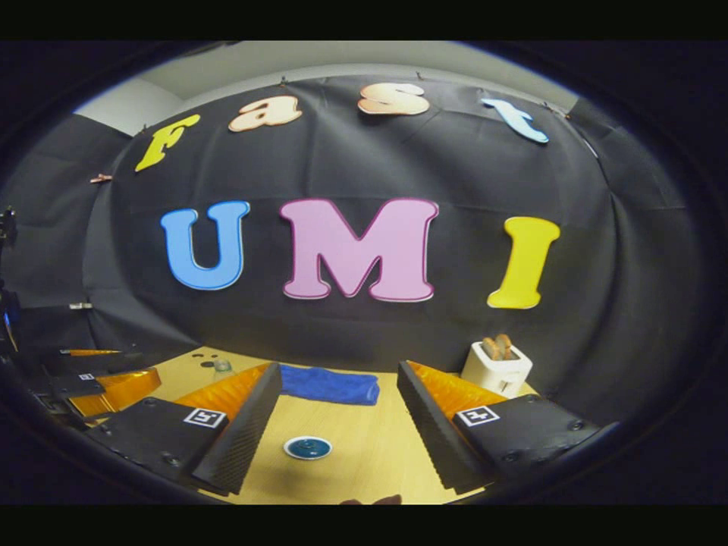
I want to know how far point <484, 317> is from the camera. It's about 555 mm away.
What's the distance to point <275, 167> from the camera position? About 497 mm from the camera.
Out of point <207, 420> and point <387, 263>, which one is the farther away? The more distant is point <387, 263>.
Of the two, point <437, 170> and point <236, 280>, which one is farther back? Point <236, 280> lies farther out.
